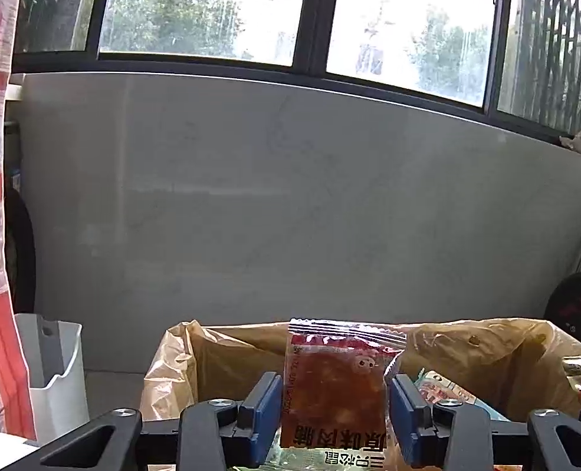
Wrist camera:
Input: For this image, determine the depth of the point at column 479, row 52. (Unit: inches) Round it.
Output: 60
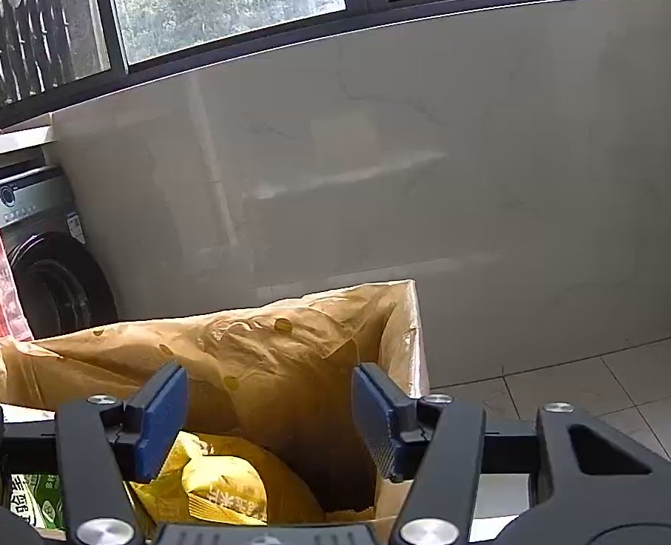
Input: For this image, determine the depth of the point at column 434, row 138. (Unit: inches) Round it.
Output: 53
